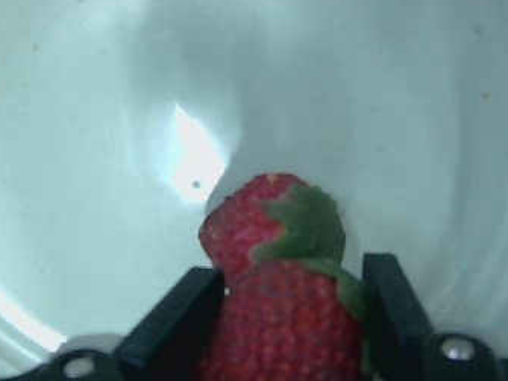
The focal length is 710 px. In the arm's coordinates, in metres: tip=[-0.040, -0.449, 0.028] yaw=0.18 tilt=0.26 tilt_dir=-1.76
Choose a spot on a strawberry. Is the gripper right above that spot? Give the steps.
Strawberry: pixel (276, 217)
Going straight down, the gripper lands at: (287, 297)
Gap right in the picture: about -0.003 m
Gap up in the picture: about 0.018 m
Picture right, in the arm's axes = (cos(yaw), sin(yaw)) = (cos(0.18), sin(0.18)) = (0.984, 0.179)
Picture up, in the arm's axes = (-sin(yaw), cos(yaw)) = (-0.179, 0.984)
Move = gap right * picture right + gap up * picture up = -0.003 * (0.984, 0.179) + 0.018 * (-0.179, 0.984) = (-0.006, 0.017) m
Goal = tip + move = (-0.040, -0.449) + (-0.006, 0.017) = (-0.046, -0.432) m
Length of the move = sqrt((-0.006)^2 + 0.017^2) = 0.018 m
Lined up (within 0.02 m)? 0.018 < 0.02, so yes
